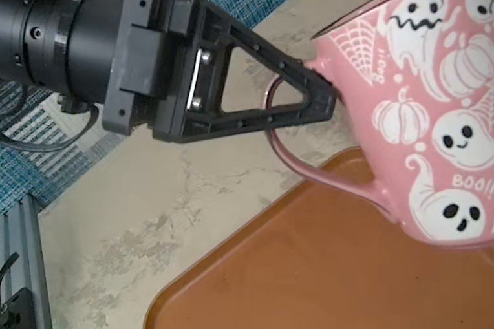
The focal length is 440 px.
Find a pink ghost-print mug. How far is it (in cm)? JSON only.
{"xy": [425, 61], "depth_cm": 18.7}
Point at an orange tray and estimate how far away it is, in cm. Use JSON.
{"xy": [287, 328], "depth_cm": 34.2}
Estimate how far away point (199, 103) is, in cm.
21.3
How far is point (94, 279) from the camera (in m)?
0.51
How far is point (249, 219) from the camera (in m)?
0.45
